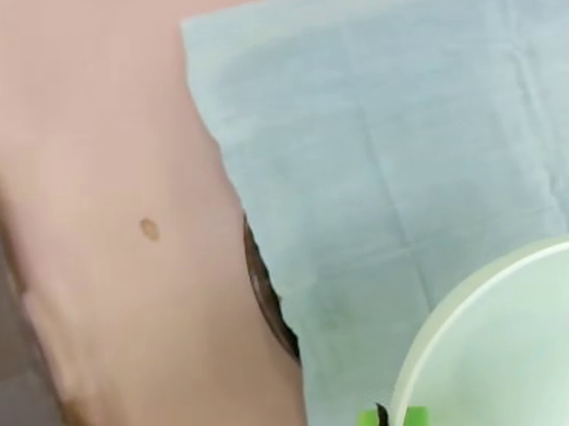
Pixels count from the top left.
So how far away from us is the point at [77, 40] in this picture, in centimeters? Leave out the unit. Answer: 34.2
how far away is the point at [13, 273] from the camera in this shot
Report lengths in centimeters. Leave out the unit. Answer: 34.9
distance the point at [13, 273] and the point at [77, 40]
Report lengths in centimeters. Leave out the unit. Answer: 15.9
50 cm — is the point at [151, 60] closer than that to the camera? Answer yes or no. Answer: Yes
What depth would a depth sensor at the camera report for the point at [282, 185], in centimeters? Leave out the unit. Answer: 34.1
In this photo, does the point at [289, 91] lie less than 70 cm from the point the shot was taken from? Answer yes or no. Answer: Yes
